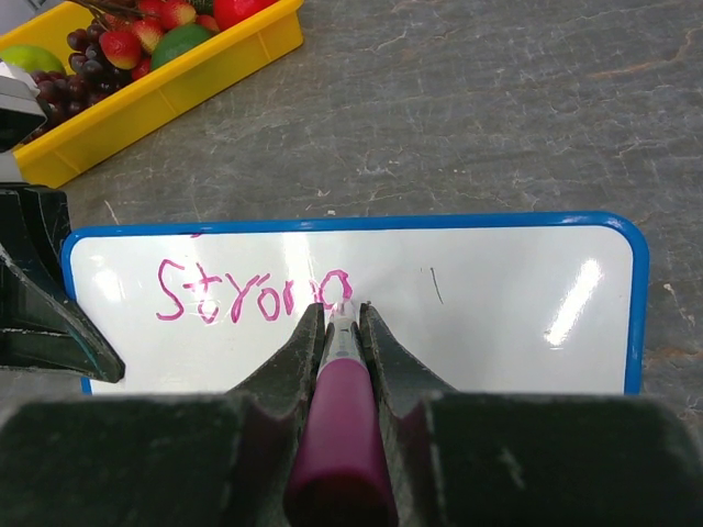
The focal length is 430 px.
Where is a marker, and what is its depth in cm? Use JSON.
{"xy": [341, 480], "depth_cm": 6.2}
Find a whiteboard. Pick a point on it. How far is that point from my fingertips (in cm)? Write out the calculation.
Where the fingertips would meet: pixel (343, 316), depth: about 14.9 cm
Whiteboard: pixel (511, 302), depth: about 19.3 cm
Forward = object depth - fingertip depth = 19.3 - 14.9 = 4.4 cm
Right of the fingertips: about 7.5 cm
Down from the fingertips: about -0.1 cm
Distance = sqrt(forward^2 + right^2 + down^2) = sqrt(4.4^2 + 7.5^2 + (-0.1)^2) = 8.7 cm
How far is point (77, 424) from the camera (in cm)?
3.4
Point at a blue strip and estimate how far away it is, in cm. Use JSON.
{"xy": [599, 219], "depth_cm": 17.9}
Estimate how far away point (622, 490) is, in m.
0.03
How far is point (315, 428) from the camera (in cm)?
7.2
